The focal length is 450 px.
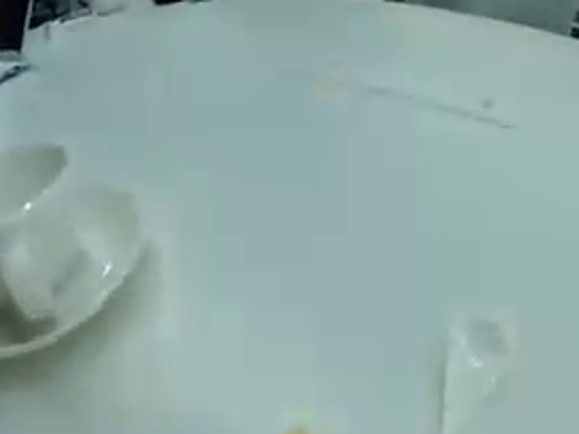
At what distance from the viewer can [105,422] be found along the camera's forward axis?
6.94 inches

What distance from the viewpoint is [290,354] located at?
0.199 meters

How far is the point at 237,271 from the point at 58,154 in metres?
0.128

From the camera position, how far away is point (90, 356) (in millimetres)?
208

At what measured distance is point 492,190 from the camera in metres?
0.294

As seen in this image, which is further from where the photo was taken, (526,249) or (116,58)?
(116,58)

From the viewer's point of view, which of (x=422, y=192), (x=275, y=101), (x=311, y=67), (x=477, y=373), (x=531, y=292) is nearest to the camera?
(x=477, y=373)

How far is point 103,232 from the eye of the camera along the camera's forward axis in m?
0.290

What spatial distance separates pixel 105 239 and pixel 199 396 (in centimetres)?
14.4

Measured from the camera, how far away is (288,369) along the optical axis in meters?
0.193

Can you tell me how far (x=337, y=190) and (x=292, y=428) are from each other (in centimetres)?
17.7

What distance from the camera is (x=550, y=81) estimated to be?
0.495 meters

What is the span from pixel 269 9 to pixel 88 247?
2.798 ft

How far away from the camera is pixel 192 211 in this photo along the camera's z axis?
30.3 cm

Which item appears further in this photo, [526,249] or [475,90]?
[475,90]

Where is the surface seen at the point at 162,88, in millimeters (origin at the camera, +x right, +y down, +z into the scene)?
(-166, -158, 536)

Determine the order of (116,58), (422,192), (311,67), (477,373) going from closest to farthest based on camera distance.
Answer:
(477,373)
(422,192)
(311,67)
(116,58)

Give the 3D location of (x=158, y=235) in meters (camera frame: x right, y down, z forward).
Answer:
(-0.086, 0.011, 0.284)

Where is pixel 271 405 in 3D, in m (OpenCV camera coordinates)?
(-0.011, 0.078, 0.178)

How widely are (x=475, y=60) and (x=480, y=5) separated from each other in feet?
1.833

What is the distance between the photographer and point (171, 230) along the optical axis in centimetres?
28.8

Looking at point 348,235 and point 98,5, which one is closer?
point 348,235

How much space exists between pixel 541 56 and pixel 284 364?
25.92 inches
